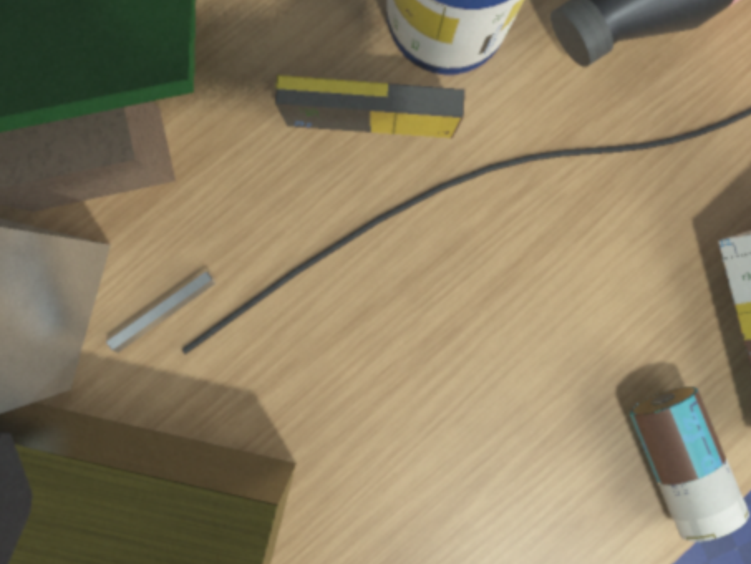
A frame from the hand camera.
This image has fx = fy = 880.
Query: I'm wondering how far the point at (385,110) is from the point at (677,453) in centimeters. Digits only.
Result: 19.7
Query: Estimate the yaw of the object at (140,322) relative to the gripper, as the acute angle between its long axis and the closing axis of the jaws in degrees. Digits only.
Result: 36
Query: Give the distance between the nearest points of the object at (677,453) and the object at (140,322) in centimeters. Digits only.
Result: 20.0
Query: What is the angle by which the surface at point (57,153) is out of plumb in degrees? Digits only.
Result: 90
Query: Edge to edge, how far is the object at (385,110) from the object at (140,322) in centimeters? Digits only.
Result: 7.6
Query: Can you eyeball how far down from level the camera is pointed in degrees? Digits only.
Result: 90
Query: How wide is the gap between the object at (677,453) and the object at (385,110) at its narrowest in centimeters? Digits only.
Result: 15.2
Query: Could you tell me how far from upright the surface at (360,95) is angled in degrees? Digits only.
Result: 90
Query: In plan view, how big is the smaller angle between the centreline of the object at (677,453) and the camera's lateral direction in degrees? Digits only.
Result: 68
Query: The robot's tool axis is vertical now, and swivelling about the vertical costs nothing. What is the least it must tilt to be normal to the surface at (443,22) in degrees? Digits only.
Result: 90
